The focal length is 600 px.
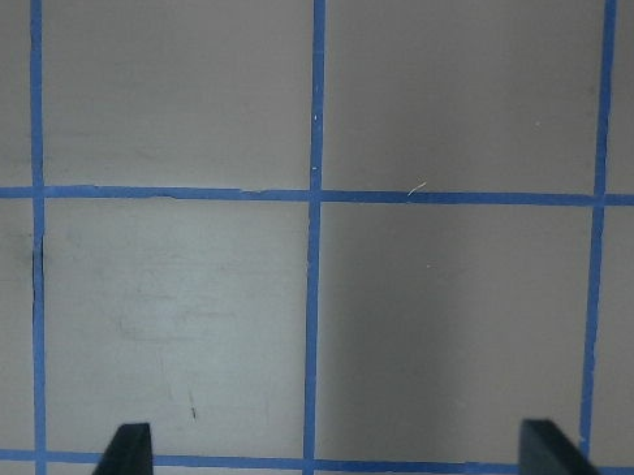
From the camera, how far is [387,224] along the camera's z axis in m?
0.52

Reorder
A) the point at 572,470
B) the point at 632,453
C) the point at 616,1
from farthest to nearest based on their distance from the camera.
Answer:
1. the point at 632,453
2. the point at 616,1
3. the point at 572,470

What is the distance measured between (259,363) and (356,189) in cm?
17.4

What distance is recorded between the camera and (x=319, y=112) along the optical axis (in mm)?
508

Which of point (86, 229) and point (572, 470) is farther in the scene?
point (86, 229)

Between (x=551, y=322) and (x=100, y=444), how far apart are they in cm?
40.9

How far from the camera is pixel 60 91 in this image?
50.1 cm

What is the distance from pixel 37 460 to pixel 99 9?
400 millimetres

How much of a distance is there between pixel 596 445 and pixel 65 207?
50.6 centimetres

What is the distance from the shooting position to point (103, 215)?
20.18 inches

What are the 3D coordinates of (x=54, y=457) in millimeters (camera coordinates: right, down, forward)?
(-235, 197, 534)

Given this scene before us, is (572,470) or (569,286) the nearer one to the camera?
(572,470)

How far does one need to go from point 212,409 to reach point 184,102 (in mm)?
269

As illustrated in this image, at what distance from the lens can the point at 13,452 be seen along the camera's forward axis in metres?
0.53

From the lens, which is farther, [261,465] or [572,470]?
[261,465]

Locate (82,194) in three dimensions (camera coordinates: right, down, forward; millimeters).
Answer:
(-202, -37, 510)

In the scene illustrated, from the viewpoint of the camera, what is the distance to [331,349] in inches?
20.83

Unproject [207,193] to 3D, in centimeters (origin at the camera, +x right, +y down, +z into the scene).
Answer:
(-9.4, -3.8, 51.3)

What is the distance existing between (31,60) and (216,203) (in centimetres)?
19.9

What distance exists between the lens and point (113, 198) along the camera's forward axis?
0.51m

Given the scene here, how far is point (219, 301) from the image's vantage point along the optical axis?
0.52m

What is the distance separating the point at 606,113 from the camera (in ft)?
1.68

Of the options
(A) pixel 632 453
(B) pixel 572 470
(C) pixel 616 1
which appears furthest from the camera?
(A) pixel 632 453
